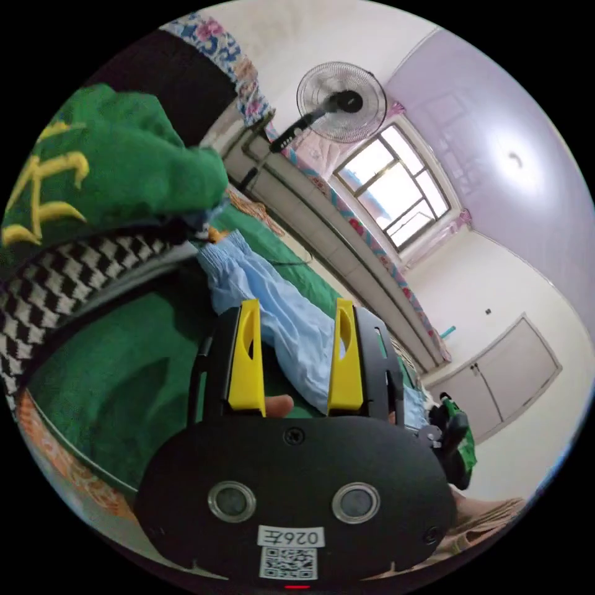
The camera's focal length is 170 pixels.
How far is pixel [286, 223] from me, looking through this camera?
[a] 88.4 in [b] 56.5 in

b

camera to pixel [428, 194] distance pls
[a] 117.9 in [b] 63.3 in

a

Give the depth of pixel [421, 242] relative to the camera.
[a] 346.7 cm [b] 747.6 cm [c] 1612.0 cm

a

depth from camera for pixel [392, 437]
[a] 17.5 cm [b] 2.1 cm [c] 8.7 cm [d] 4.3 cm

d

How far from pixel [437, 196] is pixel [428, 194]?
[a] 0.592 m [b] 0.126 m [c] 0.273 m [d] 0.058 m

c

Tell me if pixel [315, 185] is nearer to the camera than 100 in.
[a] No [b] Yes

b

